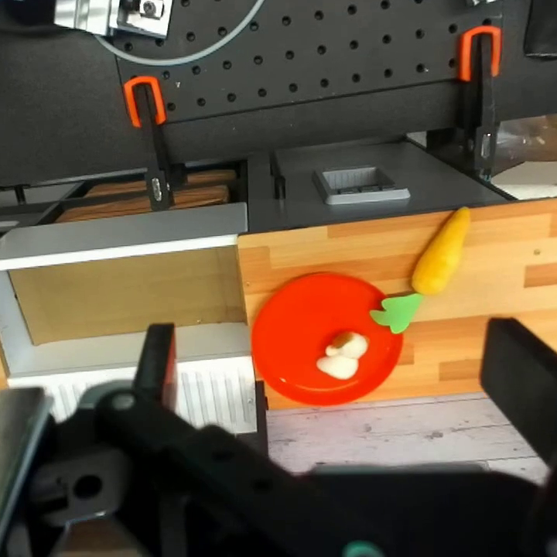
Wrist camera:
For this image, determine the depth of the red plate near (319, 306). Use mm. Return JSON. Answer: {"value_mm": 694}
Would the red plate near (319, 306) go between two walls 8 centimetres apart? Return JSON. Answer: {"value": false}
